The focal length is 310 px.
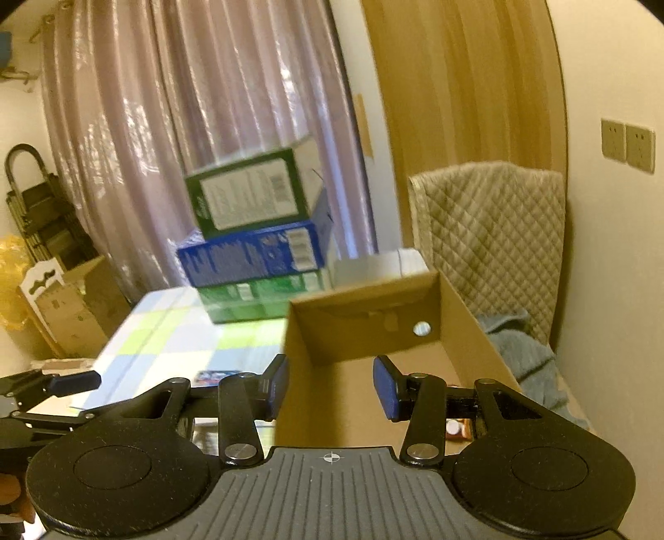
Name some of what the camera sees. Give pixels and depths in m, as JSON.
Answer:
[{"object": "cardboard box", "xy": [365, 332], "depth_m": 0.446}]

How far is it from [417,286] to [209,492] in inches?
15.48

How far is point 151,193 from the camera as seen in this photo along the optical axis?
1464mm

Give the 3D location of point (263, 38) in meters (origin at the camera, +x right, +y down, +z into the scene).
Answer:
(-0.316, -1.156, 1.069)

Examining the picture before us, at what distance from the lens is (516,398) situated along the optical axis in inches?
2.86

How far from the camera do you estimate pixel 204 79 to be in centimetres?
116.0

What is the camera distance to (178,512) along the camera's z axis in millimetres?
37

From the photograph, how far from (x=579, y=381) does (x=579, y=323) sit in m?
0.186

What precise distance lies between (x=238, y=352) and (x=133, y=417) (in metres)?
0.503

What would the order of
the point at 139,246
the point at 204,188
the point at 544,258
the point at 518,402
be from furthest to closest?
the point at 139,246
the point at 544,258
the point at 204,188
the point at 518,402

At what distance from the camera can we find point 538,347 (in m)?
0.618

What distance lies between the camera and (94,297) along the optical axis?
1.050 m

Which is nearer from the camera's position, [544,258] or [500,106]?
[500,106]

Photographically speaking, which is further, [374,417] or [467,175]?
[467,175]

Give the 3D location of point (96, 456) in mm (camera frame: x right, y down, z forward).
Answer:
(-49, 35, 44)

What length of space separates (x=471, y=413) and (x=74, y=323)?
152.7 centimetres

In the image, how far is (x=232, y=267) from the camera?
552mm

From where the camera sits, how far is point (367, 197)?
1494 millimetres
